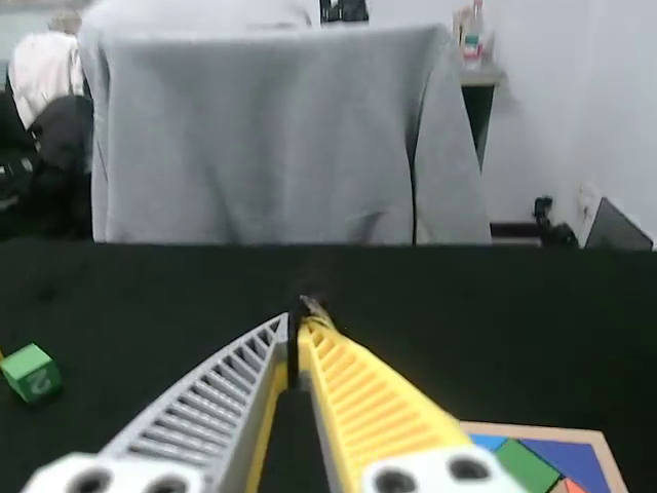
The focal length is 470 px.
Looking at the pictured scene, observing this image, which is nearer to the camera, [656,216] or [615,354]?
[615,354]

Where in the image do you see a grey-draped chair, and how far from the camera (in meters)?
(278, 135), 0.658 meters

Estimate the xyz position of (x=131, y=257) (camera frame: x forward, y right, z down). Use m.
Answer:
(0.576, -0.228, 0.021)

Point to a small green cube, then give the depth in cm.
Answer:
(30, 373), 38.3 cm

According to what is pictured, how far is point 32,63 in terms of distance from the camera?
172.6 cm

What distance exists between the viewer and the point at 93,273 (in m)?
0.55

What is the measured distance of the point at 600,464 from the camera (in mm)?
302

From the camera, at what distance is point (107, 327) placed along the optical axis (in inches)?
18.34

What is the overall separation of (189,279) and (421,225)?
0.39 meters

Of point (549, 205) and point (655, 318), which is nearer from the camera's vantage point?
point (655, 318)

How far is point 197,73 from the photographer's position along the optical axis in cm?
61.6

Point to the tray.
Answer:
(606, 452)

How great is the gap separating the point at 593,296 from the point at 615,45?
130.7 cm

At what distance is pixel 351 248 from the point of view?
1.836 feet

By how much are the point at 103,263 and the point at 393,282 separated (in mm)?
347

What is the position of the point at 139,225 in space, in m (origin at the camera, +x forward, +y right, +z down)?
(0.718, -0.274, -0.023)

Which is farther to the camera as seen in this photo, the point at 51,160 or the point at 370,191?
the point at 51,160

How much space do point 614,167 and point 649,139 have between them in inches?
6.98

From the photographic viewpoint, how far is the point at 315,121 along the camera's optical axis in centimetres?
64.5

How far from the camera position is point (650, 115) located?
1.25 meters
